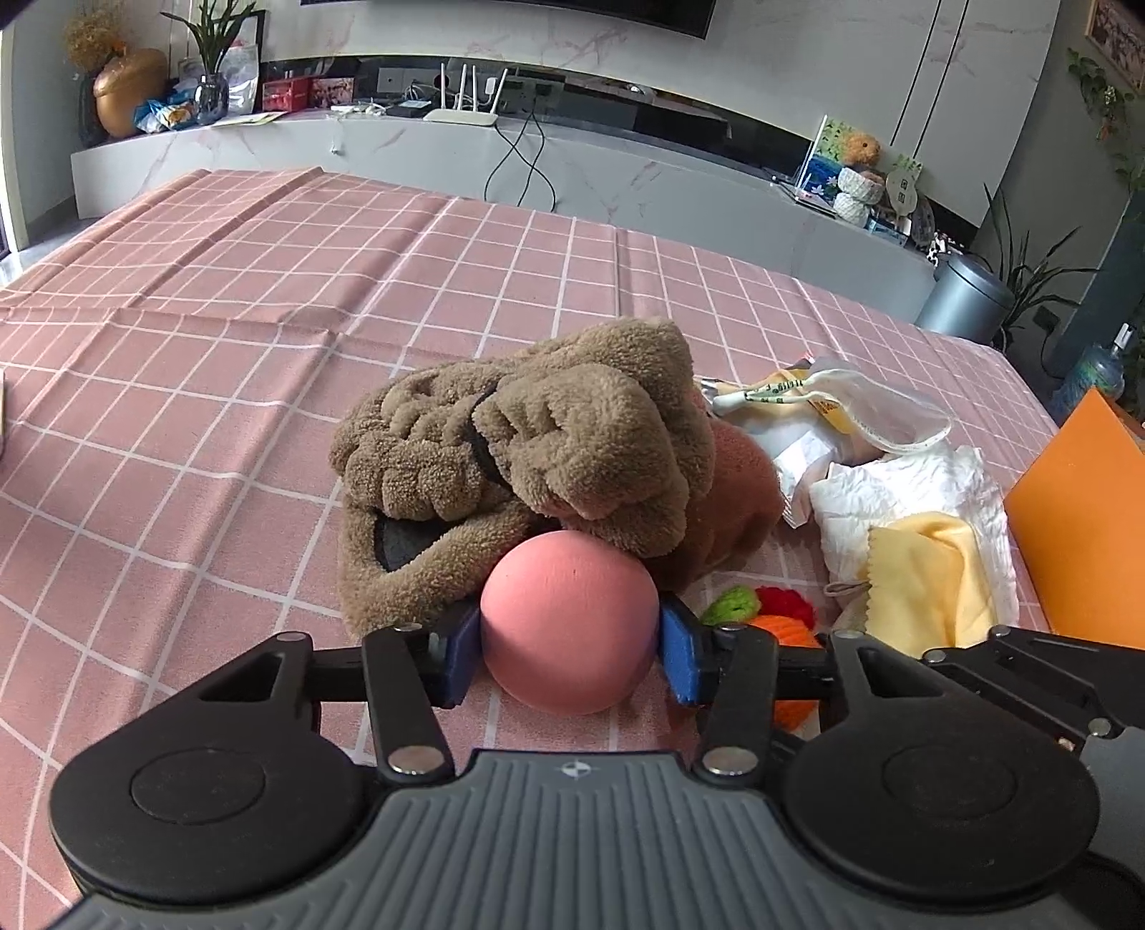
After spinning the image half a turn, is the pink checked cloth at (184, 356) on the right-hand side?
yes
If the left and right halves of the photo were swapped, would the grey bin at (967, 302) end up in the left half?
yes
